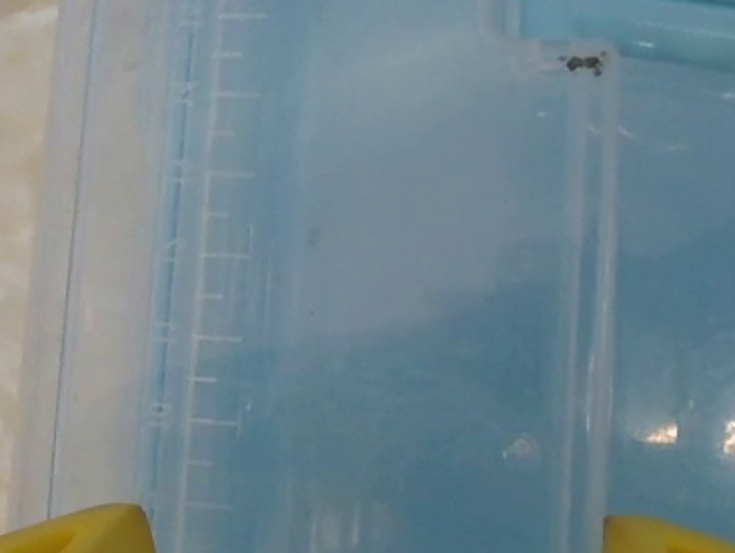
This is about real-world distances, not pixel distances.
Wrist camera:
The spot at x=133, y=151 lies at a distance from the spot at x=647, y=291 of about 16.0 centimetres.
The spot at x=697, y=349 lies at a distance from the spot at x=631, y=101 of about 7.8 centimetres.
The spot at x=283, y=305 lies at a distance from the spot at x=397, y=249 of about 3.9 centimetres.
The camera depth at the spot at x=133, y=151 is 23.4 centimetres.
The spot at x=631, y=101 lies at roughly 24.2 centimetres from the camera.
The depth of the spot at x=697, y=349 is 23.6 centimetres.
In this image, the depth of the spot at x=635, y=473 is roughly 23.4 centimetres.
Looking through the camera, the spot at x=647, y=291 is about 23.8 centimetres away.
